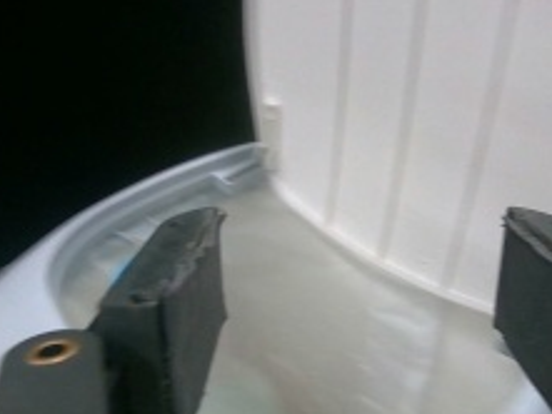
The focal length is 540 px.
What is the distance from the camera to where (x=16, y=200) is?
1.183 meters

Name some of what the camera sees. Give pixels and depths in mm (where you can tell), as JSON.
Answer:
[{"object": "liner", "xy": [333, 357]}, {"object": "lid", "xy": [458, 96], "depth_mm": 189}]

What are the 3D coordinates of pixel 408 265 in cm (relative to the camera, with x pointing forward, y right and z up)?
(24.4, 6.1, -2.7)

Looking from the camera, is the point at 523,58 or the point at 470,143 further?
the point at 470,143

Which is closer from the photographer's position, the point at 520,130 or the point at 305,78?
the point at 520,130

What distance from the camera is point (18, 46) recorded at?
100.4cm

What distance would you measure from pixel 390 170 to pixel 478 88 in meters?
0.056

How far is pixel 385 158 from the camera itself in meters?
0.227

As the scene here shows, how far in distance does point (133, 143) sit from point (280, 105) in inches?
39.60

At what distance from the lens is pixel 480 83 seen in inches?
7.12

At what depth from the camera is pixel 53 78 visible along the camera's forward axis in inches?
41.88

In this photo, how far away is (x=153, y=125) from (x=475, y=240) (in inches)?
42.05

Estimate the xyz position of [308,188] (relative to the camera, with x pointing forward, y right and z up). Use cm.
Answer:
(27.1, 1.7, 0.9)

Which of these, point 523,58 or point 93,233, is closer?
point 523,58

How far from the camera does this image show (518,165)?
0.183 metres

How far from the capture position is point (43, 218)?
123.5 centimetres

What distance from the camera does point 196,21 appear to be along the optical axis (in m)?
1.115

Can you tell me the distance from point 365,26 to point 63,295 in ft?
0.527
